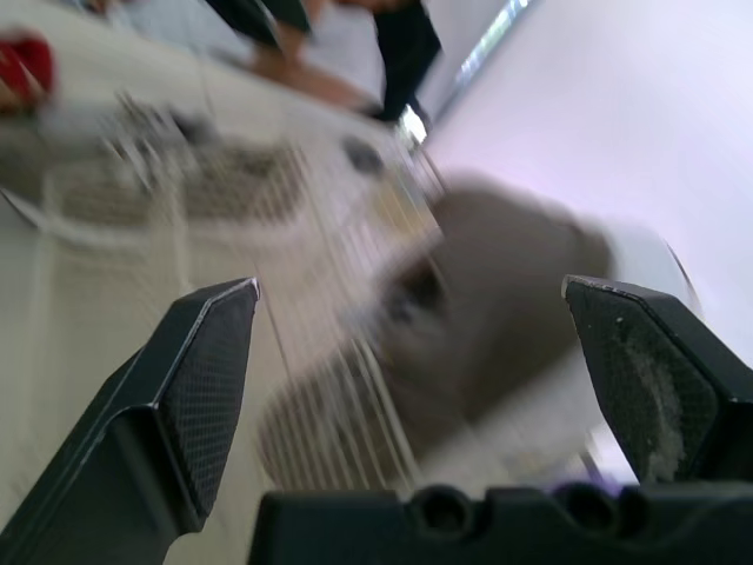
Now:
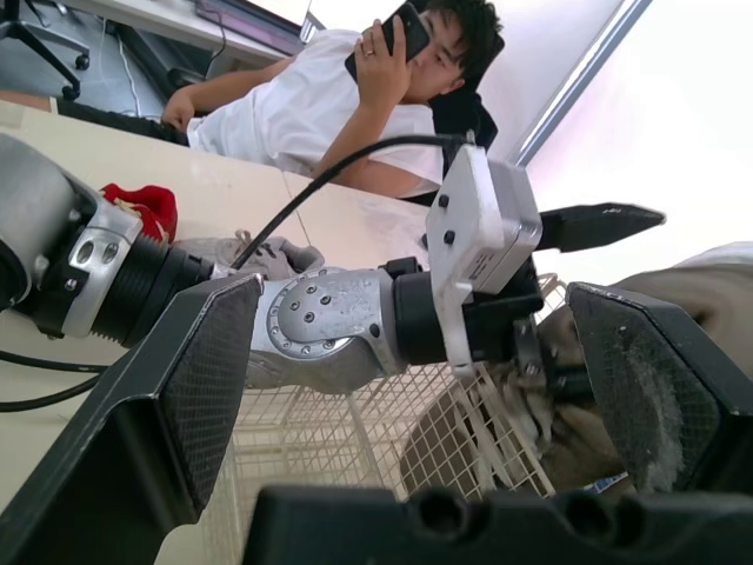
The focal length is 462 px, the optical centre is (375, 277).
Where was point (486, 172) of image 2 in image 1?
out of view
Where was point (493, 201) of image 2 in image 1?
out of view
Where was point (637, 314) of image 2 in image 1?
on the gripper
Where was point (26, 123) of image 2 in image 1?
out of view
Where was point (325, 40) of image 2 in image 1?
out of view
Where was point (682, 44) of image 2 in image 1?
out of view
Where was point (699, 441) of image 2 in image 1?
on the gripper
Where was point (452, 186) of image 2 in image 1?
out of view
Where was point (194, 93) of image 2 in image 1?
out of view
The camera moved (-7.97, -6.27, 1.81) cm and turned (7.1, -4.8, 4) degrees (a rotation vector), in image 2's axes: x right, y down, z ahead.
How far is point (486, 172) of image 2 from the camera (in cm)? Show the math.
In image 1: out of view, so can't triangulate
Depth ≈ 17.2 cm
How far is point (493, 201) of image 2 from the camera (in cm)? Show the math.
In image 1: out of view, so can't triangulate
Depth ≈ 16.4 cm
